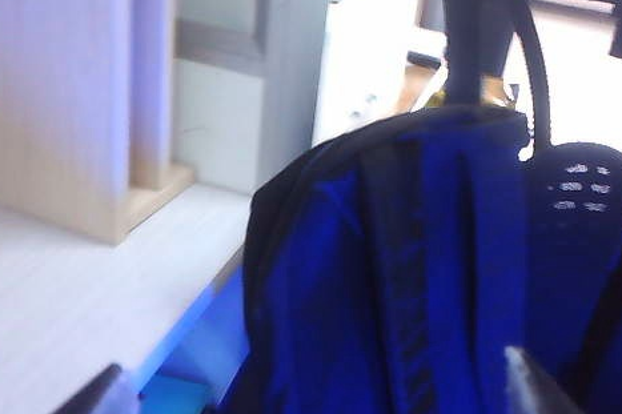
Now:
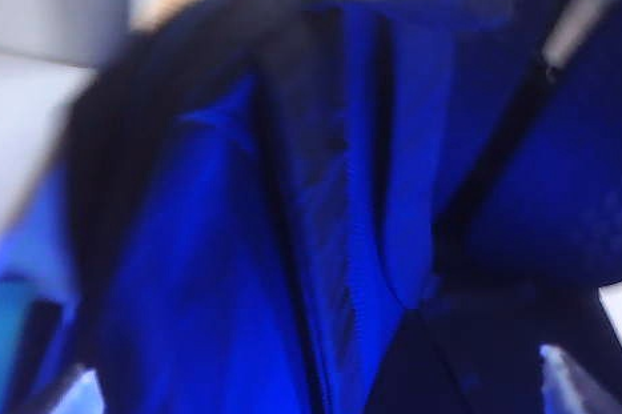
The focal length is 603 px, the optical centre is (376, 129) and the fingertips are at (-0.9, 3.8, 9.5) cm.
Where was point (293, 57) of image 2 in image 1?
[379, 162]
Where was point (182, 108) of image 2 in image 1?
[314, 180]
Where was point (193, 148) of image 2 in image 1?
[317, 210]
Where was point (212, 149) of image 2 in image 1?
[328, 215]
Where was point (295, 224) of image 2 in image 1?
[378, 274]
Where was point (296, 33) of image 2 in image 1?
[385, 151]
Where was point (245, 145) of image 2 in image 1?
[351, 222]
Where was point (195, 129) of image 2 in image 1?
[320, 197]
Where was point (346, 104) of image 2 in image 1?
[426, 207]
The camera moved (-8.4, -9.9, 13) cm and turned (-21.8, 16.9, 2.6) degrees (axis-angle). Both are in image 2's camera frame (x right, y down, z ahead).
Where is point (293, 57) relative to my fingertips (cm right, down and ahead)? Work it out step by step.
Same point in image 1: (379, 162)
Lens distortion: small
Without the rotation = (379, 162) rotated by (21.8, -16.9, -2.6) degrees = (185, -76)
Disparity in y = -76 - 57 = -133 px
Pixels from centre = -76 - 129 = -205 px
Depth = (focal length × move down - pixels from centre × move ahead) / disparity = (603 × (-9.9) - (-205) × 13) / (-133) = (-5969.7 - (-2665)) / (-133) = -3304.7 / (-133) = 24.8 cm
Right of the camera = (x - centre x) × depth / focal length = (293 - 376) × 24.8 / 603 = -3.4 cm
Down from the camera = (y - centre y) × depth / focal length = (57 - 129) × 24.8 / 603 = -3.0 cm
From the fingertips = (right, down, depth) - fingertips = (-3.4, -3.0, 24.8) - (-0.9, 3.8, 9.5) = (-2.5, -6.8, 15.3) cm
Would the fingertips close on that exact spot? no
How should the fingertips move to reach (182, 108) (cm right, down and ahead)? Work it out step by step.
Same point in image 1: (314, 180)
Lens distortion: small
Without the rotation = (314, 180) rotated by (21.8, -16.9, -2.6) degrees = (111, -54)
Disparity in y = -54 - 108 = -162 px
Pixels from centre = -54 - 129 = -183 px
Depth = (focal length × move down - pixels from centre × move ahead) / disparity = (603 × (-9.9) - (-183) × 13) / (-162) = (-5969.7 - (-2379)) / (-162) = -3590.7 / (-162) = 22.2 cm
Right of the camera = (x - centre x) × depth / focal length = (182 - 376) × 22.2 / 603 = -7.1 cm
Down from the camera = (y - centre y) × depth / focal length = (108 - 129) × 22.2 / 603 = -0.8 cm
From the fingertips = (right, down, depth) - fingertips = (-7.1, -0.8, 22.2) - (-0.9, 3.8, 9.5) = (-6.2, -4.6, 12.7) cm
Would the fingertips close on that exact spot? no
